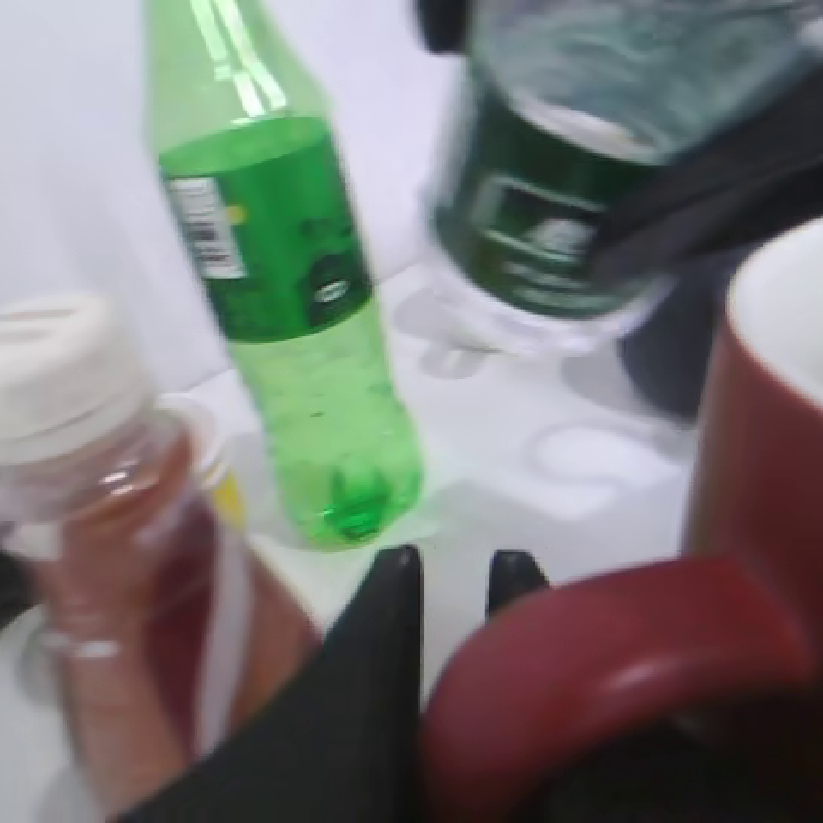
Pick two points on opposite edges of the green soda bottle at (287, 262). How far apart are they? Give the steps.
Actual size ~ 5.3 cm
Edges: (202, 286), (361, 243)
Size in pixels = sqrt((361 - 202)**2 + (286 - 243)**2) = 165 px
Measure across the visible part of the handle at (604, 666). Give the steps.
Actual size ~ 3.5 cm
Edges: (423, 747), (775, 590)
Size in pixels = sqrt((775 - 423)**2 + (747 - 590)**2) = 385 px
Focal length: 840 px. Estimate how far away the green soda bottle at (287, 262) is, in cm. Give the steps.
Depth = focal length * actual size / size in pixels = 840 * 5.3 / 165 = 27.0 cm
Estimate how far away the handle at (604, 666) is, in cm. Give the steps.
Depth = focal length * actual size / size in pixels = 840 * 3.5 / 385 = 7.6 cm
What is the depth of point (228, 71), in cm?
25.1
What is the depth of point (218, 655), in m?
0.154
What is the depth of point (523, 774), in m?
0.066
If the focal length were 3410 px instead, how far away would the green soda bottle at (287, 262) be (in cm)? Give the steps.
Depth = focal length * actual size / size in pixels = 3410 * 5.3 / 165 = 109.5 cm
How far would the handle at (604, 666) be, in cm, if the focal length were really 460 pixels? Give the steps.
Depth = focal length * actual size / size in pixels = 460 * 3.5 / 385 = 4.2 cm
